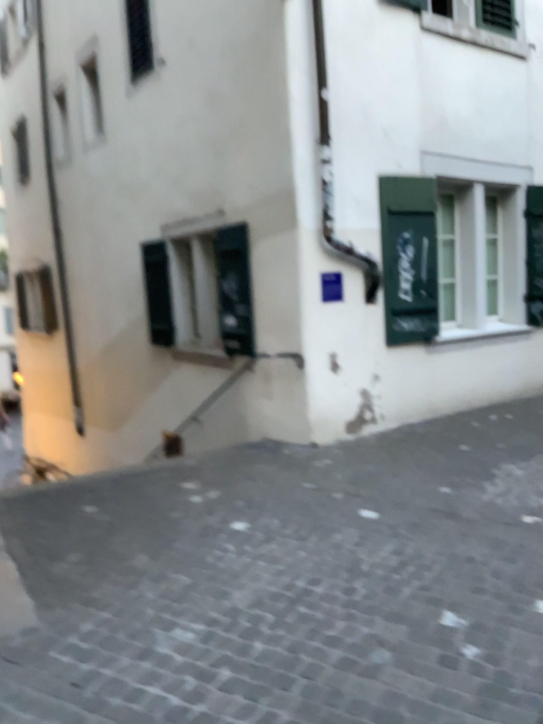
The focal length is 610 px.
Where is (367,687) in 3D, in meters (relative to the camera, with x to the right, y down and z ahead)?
(0.35, 1.19, 2.17)

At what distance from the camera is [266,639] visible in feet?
8.16

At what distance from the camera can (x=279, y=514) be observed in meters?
3.90

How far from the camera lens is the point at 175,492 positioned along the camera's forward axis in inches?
178

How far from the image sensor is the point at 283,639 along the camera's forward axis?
2480mm

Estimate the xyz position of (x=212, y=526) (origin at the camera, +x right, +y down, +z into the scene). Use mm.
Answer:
(-361, 1068, 3770)

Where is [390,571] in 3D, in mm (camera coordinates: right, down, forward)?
(606, 1097, 3064)

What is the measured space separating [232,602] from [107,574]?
2.54 feet

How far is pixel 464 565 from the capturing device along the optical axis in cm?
312

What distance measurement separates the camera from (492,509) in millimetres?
3906

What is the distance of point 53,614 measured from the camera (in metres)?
2.79

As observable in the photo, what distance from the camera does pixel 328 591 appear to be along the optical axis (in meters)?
2.87

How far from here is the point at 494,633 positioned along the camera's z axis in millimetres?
2512

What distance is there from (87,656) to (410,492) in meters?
2.51
